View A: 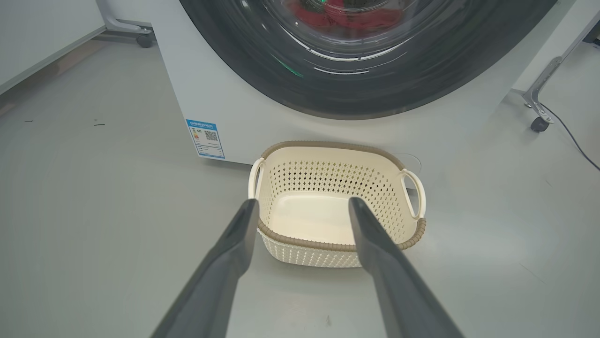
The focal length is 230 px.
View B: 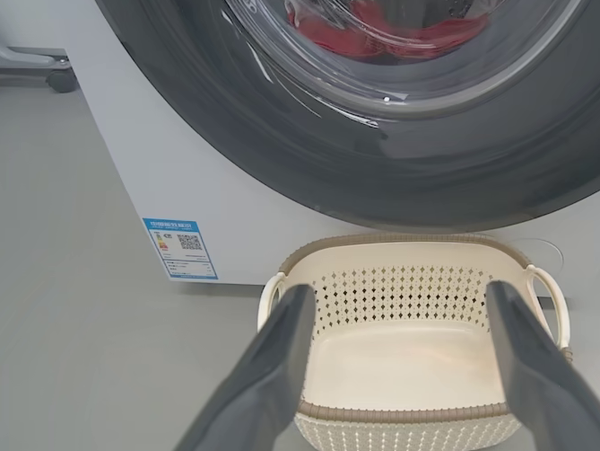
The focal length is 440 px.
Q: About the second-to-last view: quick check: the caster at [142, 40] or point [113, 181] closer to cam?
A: point [113, 181]
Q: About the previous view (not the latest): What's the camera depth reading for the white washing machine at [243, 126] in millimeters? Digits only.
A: 445
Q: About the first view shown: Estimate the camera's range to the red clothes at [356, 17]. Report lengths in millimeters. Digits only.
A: 329
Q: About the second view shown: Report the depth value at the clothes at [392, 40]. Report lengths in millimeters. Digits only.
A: 396
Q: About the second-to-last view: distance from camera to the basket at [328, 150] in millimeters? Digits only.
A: 435
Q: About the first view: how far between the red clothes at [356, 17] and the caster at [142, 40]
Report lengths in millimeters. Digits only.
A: 842
